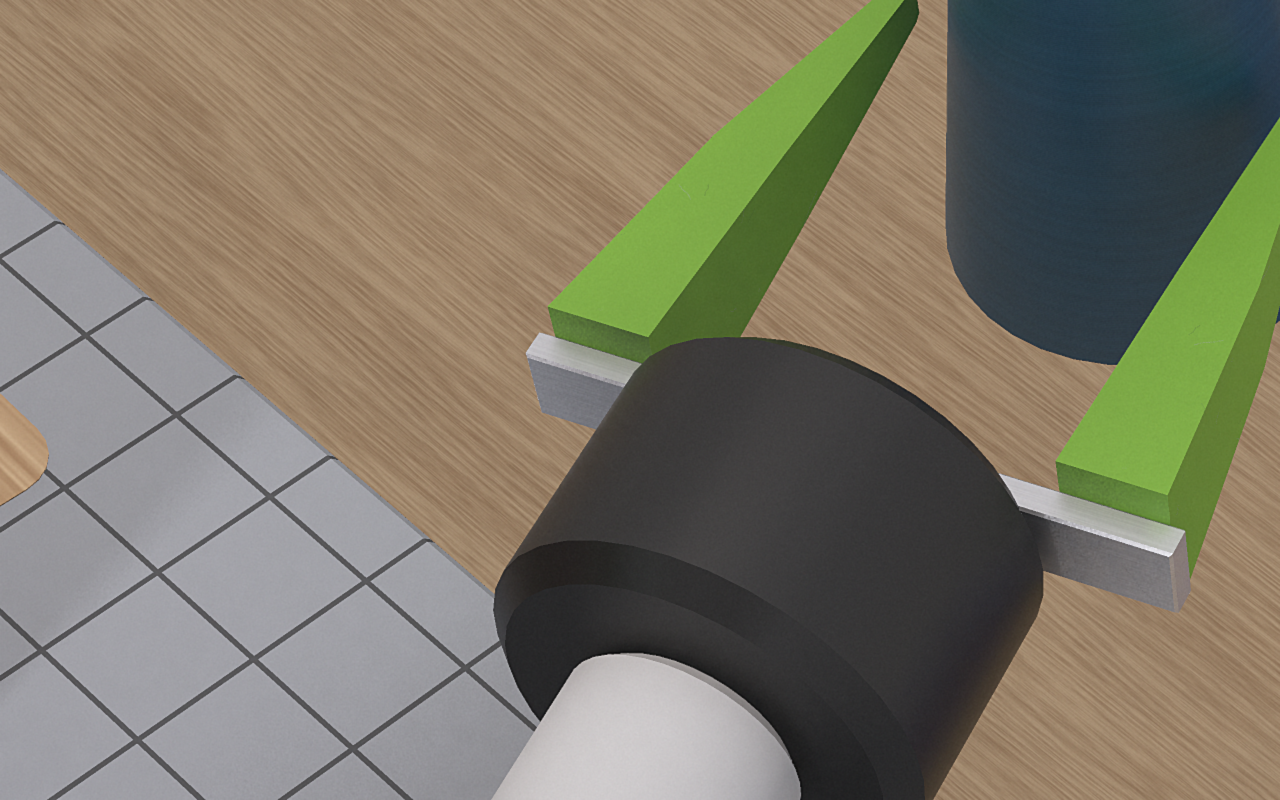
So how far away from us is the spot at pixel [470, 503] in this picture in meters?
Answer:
1.71 metres.
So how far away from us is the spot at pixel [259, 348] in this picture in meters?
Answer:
1.76 metres.
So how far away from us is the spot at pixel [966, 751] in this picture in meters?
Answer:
1.65 metres.
